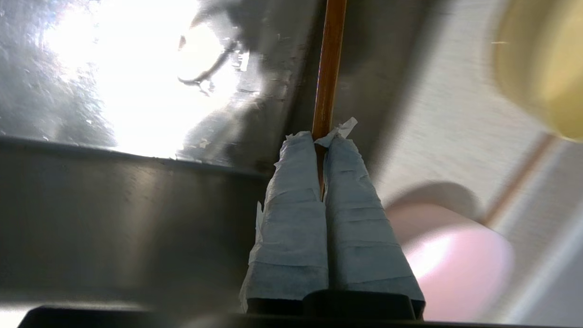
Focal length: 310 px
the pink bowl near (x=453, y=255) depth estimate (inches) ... 10.7
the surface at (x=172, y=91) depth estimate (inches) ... 14.3
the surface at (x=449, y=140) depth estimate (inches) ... 8.9
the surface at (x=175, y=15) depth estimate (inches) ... 13.0
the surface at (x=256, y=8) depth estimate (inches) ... 13.8
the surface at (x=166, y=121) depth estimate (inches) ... 14.7
